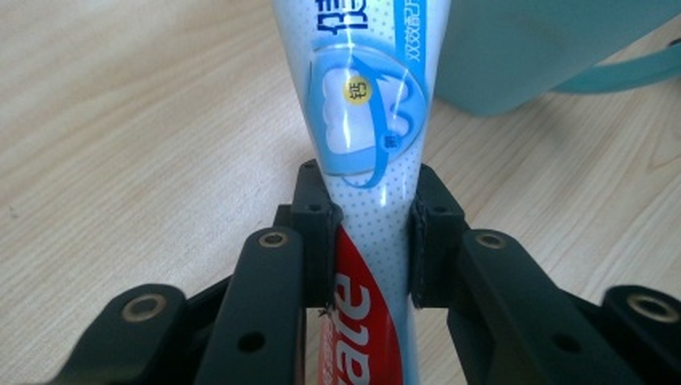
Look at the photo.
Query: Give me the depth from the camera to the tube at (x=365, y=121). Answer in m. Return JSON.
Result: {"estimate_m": 0.078}
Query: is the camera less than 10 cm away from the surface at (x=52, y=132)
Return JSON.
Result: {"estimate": false}
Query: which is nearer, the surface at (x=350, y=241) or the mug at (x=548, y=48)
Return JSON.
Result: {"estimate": "surface at (x=350, y=241)"}
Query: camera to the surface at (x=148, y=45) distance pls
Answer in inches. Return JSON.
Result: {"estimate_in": 7.2}
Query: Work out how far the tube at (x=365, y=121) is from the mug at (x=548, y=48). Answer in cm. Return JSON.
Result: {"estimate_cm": 9.4}
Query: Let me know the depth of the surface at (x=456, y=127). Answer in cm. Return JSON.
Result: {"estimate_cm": 19.2}
